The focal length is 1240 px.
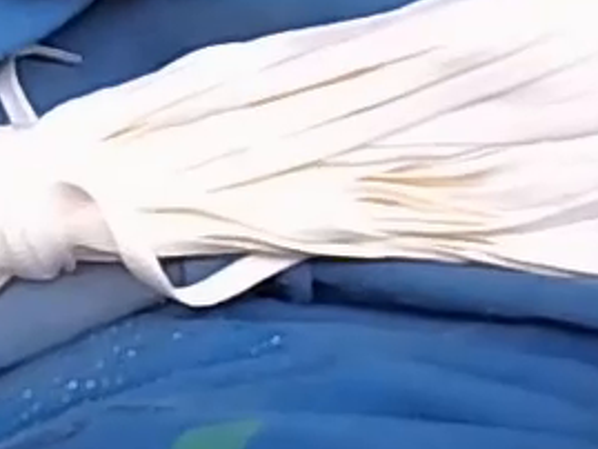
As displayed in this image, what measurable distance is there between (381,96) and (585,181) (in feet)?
0.201

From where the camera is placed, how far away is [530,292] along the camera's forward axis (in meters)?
0.351

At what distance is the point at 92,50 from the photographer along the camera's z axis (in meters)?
0.393

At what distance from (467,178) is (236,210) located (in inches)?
2.50

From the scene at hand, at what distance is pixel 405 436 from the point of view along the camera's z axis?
0.901ft

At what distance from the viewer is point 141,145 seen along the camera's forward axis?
32.2 cm

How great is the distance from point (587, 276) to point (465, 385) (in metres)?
0.051

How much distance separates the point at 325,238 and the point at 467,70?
59 mm

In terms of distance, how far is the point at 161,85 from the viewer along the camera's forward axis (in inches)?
13.03

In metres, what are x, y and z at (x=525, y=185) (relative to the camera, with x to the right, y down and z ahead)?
(0.061, -0.011, 0.339)

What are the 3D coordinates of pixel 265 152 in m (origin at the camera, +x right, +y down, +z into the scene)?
(-0.009, -0.019, 0.330)

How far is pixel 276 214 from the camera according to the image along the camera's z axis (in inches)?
13.17

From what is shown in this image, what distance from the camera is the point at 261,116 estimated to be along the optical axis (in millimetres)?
329

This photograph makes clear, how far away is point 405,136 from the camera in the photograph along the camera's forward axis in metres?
0.335

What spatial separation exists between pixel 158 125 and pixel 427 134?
72 millimetres

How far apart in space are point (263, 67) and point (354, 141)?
3.2cm

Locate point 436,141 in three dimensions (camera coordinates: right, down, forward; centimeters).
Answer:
(3.7, -2.3, 33.6)

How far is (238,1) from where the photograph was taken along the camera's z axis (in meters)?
0.349
